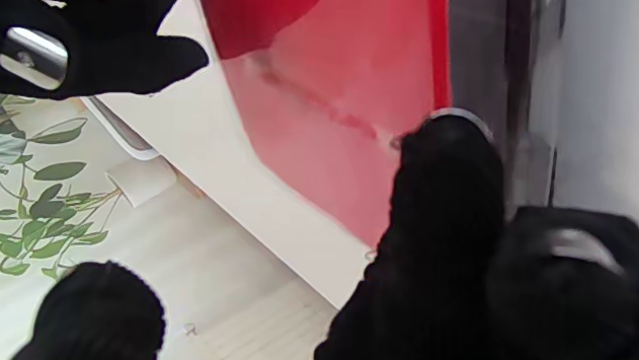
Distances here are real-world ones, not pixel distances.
- point-to-point distance point x=18, y=214–point x=59, y=36: 0.68 metres
- more distant: point x=59, y=36 or point x=112, y=204: point x=112, y=204
- point x=18, y=214 camera depth: 0.77 metres
- point x=473, y=195 depth: 0.09 metres
